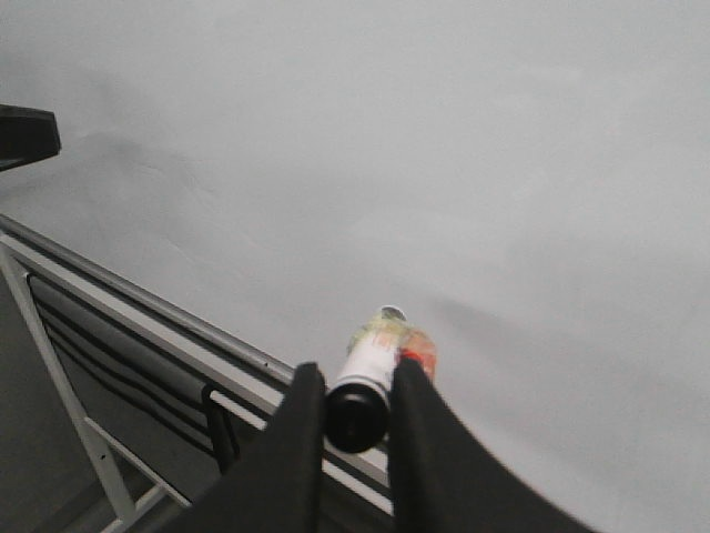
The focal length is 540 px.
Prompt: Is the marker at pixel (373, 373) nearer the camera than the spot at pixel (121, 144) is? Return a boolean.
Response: true

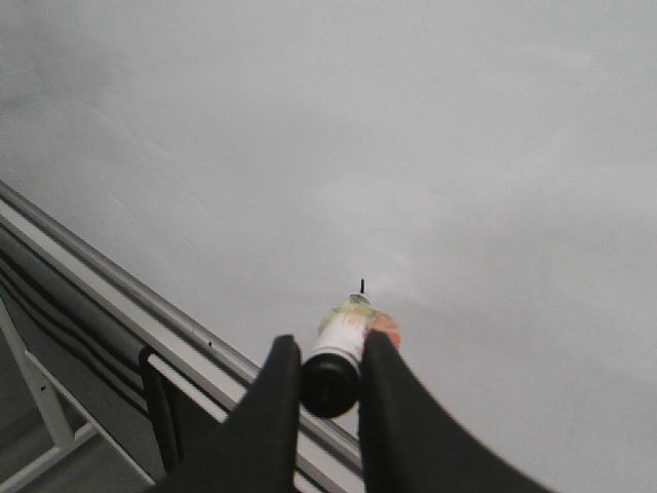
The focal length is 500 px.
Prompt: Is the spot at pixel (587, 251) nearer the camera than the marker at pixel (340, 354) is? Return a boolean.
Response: false

